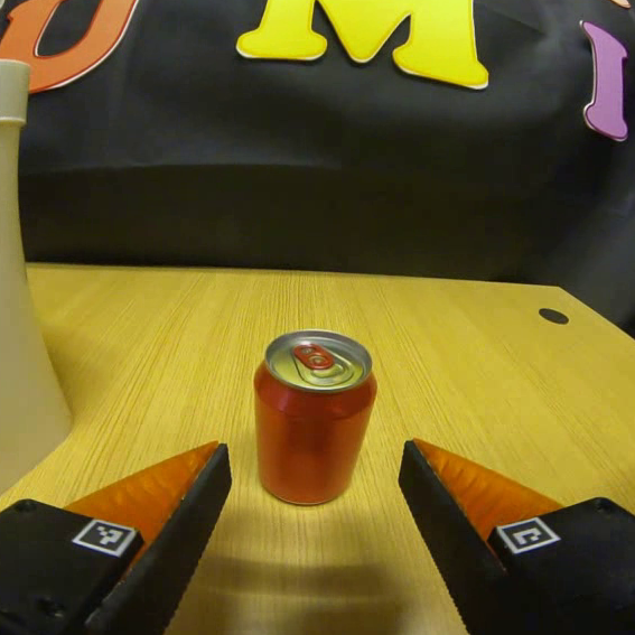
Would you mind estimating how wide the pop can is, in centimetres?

~5.5 cm

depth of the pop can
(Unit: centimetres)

~15.4 cm

